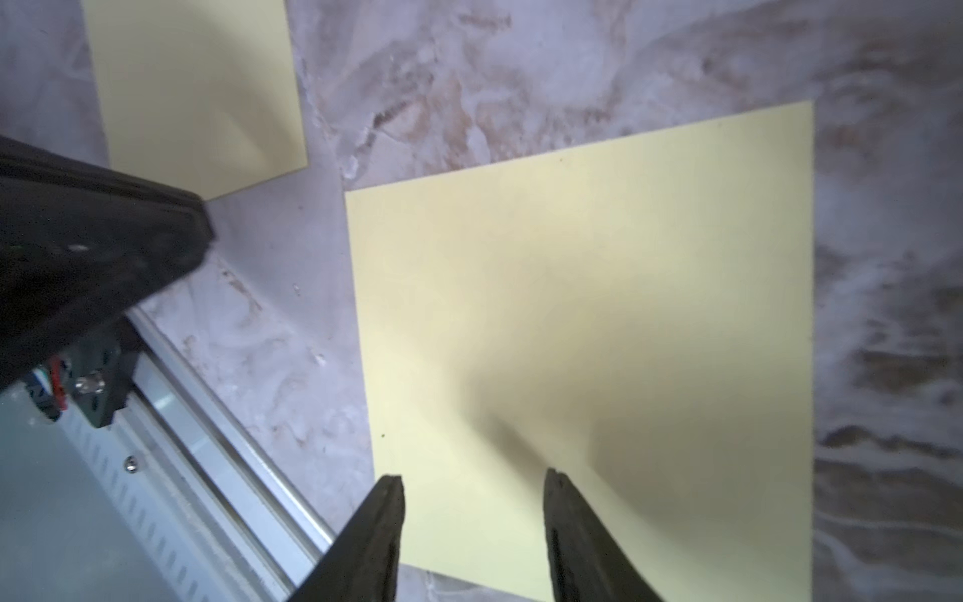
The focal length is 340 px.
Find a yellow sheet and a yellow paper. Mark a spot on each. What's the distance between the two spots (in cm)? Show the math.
Yellow sheet: pixel (583, 289), depth ~ 10.6 cm
Yellow paper: pixel (192, 61), depth ~ 15.9 cm
Offset in the image plane ~ 19.7 cm
Depth offset = 15.9 - 10.6 = 5.3 cm
Total distance = sqrt(offset in the image plane**2 + depth offset**2) = sqrt(19.7**2 + 5.3**2) = 20.4 cm
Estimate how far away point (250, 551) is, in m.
0.178
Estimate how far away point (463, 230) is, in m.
0.118
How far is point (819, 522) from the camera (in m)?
0.090
